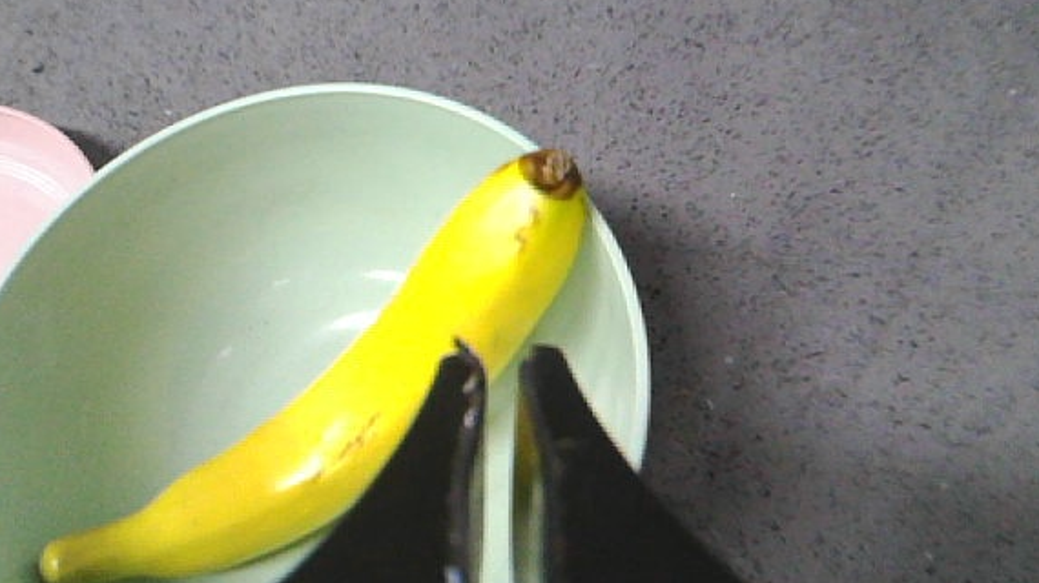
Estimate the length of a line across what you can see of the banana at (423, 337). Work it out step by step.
Physical span ≈ 17.0 cm
Endpoints: (139, 575), (585, 202)
Span in the image = √((585 − 139)² + (575 − 202)²) = 581 px
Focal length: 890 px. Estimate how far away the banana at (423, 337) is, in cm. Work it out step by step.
Distance = focal length × physical span ÷ span in the image = 890 × 17.0 ÷ 581 = 26.0 cm
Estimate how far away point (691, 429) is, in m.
0.315
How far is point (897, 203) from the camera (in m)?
0.353
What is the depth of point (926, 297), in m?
0.330
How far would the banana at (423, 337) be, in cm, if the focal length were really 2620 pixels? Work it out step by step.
Distance = focal length × physical span ÷ span in the image = 2620 × 17.0 ÷ 581 = 76.7 cm
